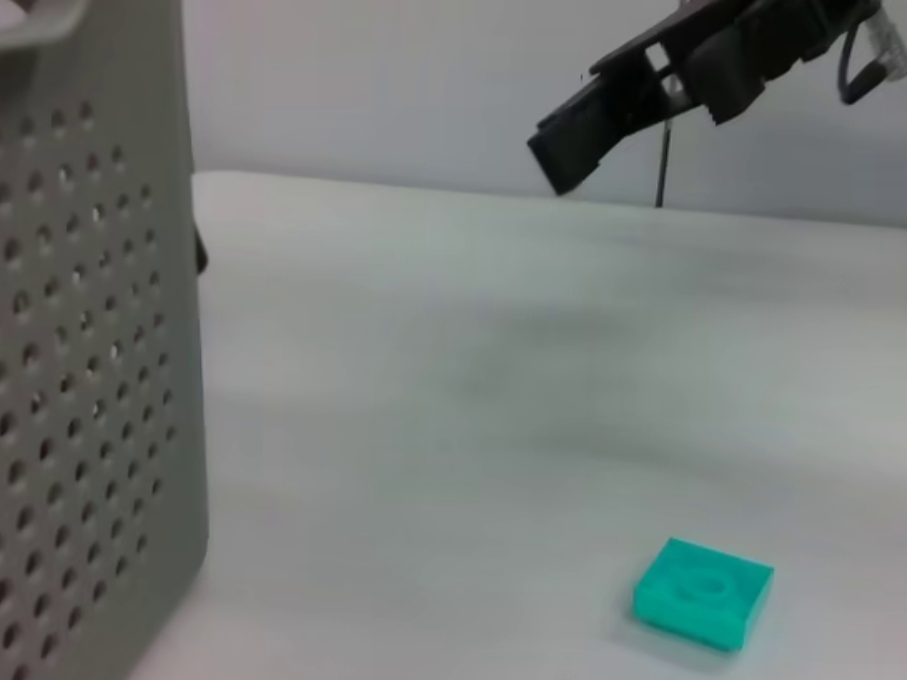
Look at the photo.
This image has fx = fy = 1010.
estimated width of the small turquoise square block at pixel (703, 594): 0.031 m
